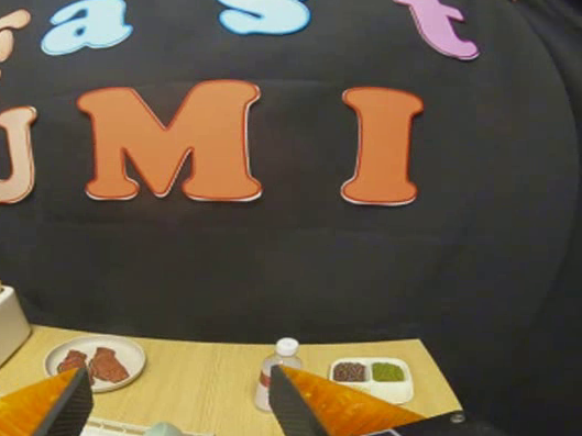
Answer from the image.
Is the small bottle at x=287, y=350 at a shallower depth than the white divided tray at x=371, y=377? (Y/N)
Y.
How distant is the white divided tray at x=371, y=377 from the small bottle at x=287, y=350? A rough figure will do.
0.26 metres.
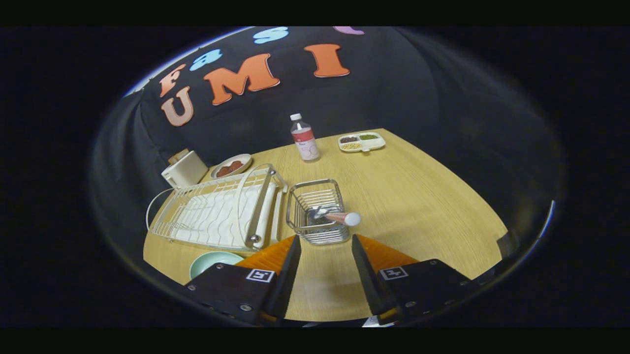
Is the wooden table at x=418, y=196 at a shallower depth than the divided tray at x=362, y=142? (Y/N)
Y.
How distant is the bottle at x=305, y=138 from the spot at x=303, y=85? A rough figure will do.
0.36 metres.
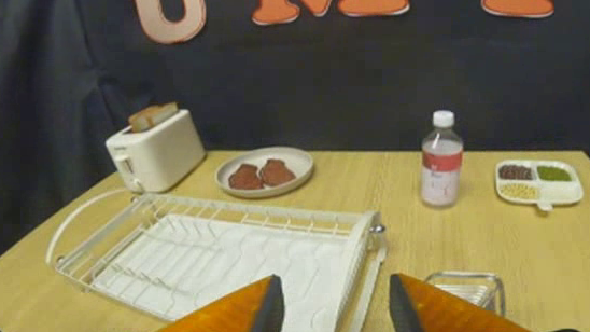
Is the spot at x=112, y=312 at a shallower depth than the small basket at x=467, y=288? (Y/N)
N.
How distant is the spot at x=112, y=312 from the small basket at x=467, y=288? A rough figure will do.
0.48 metres.
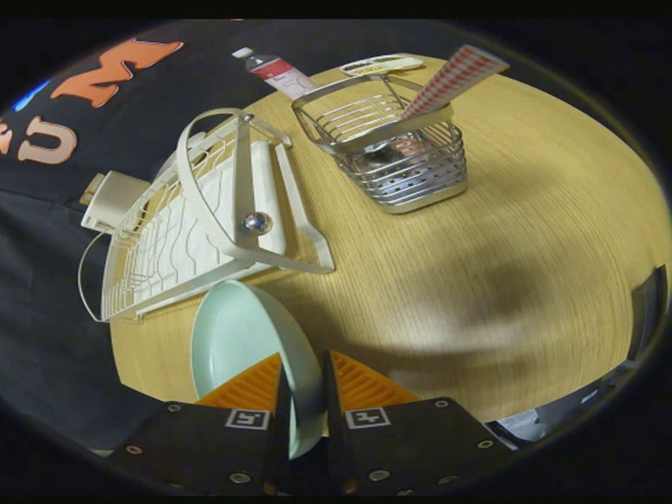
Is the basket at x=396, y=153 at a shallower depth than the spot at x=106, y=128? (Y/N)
Y.
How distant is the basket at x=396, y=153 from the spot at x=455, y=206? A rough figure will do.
0.07 metres.
